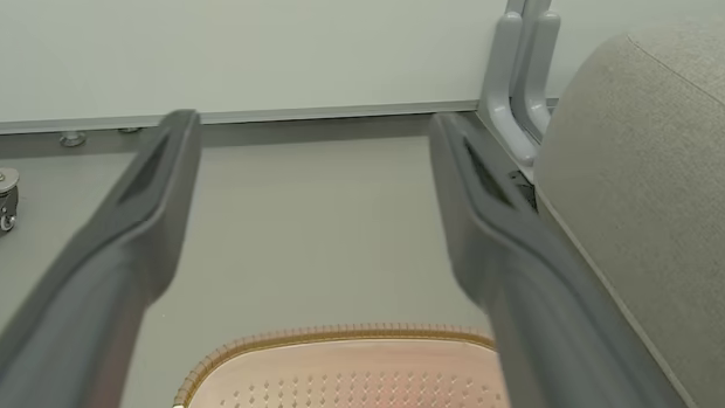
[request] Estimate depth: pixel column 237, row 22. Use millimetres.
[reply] Approximately 766 mm
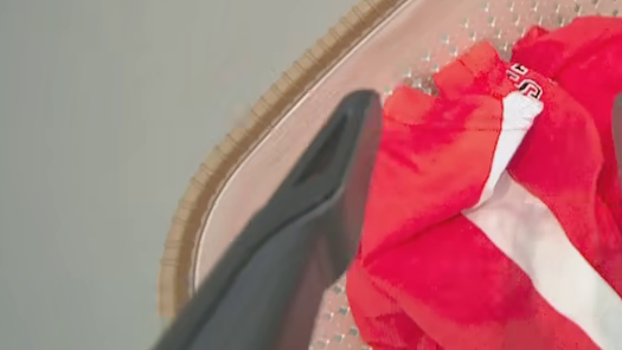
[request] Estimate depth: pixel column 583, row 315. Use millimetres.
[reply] Approximately 239 mm
